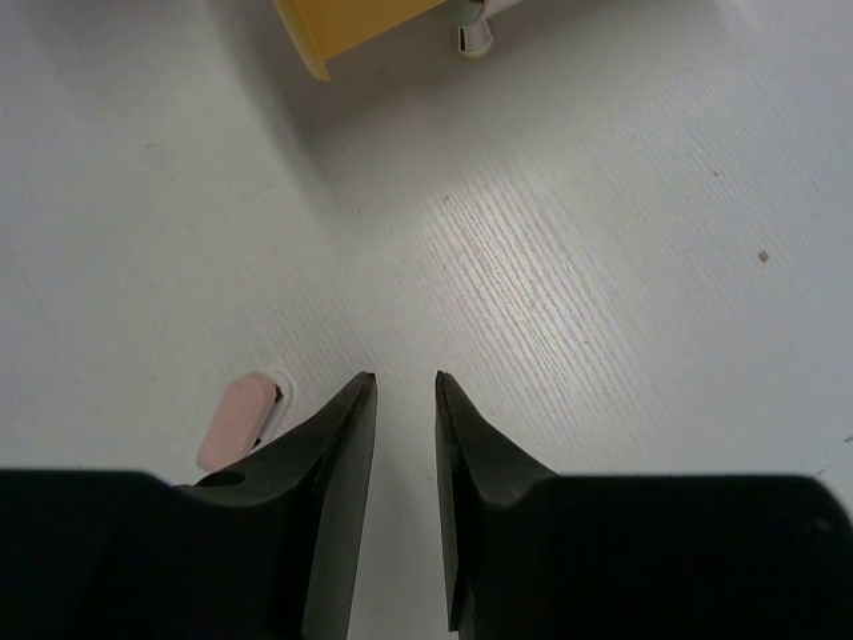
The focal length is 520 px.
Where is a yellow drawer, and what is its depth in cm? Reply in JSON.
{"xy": [351, 27], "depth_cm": 21.0}
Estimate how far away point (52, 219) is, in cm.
32.4
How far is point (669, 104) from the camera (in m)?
0.308
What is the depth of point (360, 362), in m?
0.308
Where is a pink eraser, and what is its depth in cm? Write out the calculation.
Location: (240, 422)
Edge pixels: (216, 413), (259, 435)
Size in pixels = √((259 - 216)² + (435 - 413)²) = 48 px
Real size ≈ 2.5 cm
Distance from the camera = focal length · real size / size in pixels = 520 · 2.5 / 48 = 27.1 cm
